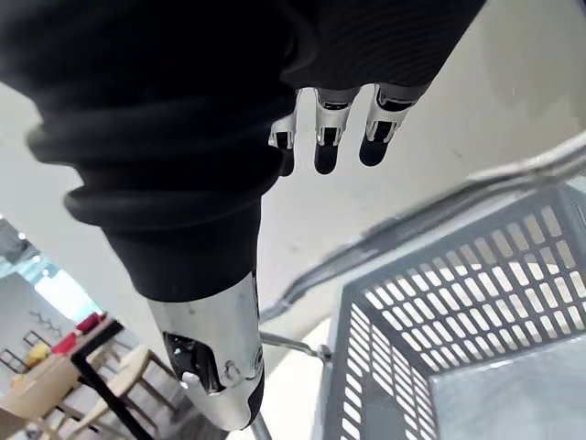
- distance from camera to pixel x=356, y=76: 0.07 meters
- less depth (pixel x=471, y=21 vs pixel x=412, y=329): Pixel x=471, y=21
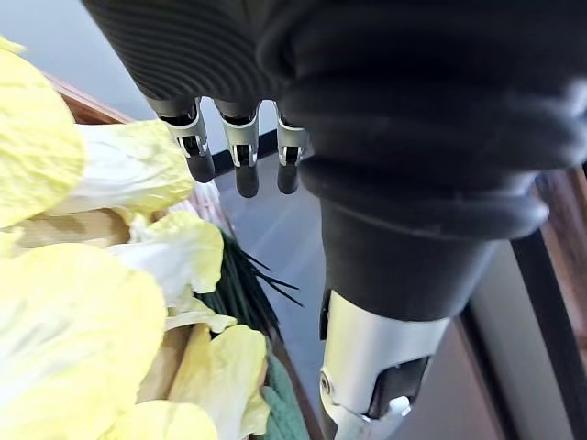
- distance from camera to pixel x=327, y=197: 0.06 meters
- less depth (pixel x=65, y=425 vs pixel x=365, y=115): Pixel x=365, y=115
